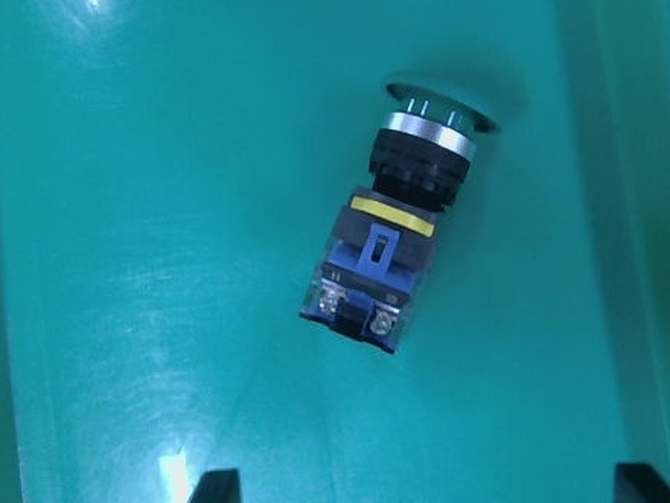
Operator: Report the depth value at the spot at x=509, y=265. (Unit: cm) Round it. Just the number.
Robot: 22
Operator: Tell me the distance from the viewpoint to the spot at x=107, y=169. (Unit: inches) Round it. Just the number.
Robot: 10
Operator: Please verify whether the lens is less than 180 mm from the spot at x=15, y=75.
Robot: No
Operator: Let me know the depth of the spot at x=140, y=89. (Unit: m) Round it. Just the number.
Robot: 0.24
